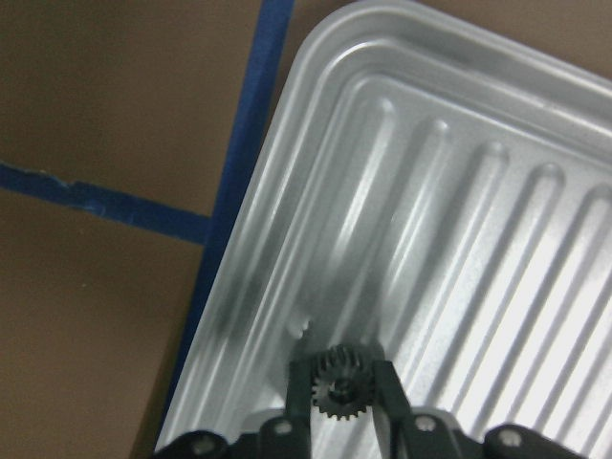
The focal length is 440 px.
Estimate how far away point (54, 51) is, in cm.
14.1
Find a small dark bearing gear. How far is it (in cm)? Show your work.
Position in the image: (342, 382)
Edge pixels: (343, 345), (343, 417)
Size in the image = 417 - 345 = 72 px
Actual size ≈ 2.3 cm
Distance from the camera = focal length * actual size / size in the image = 440 * 2.3 / 72 = 14.1 cm
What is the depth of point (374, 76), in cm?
14.1
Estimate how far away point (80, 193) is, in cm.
14.9
